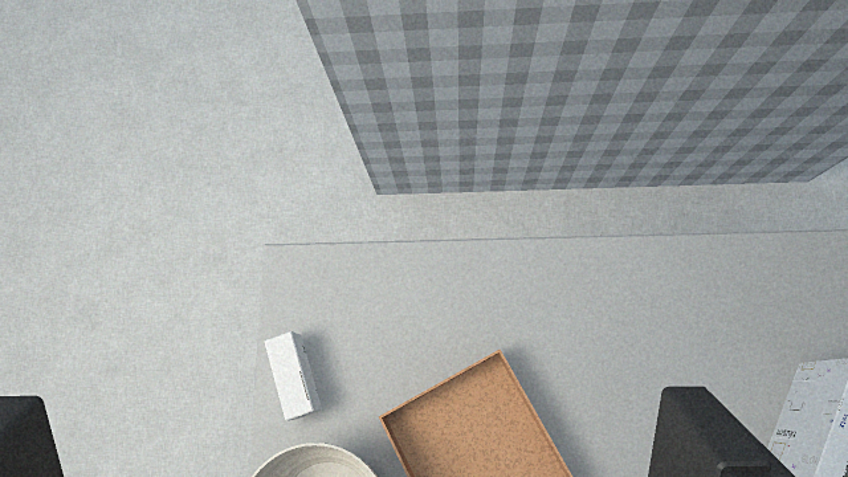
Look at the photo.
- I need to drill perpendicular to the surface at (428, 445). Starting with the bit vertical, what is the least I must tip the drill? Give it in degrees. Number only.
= 0
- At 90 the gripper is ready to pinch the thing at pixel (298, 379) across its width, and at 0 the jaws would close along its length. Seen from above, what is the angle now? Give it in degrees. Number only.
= 71
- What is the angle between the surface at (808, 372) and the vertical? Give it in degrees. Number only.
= 0
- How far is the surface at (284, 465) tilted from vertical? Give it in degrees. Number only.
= 20
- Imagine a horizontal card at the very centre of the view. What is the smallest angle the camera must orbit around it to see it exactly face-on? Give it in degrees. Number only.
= 16
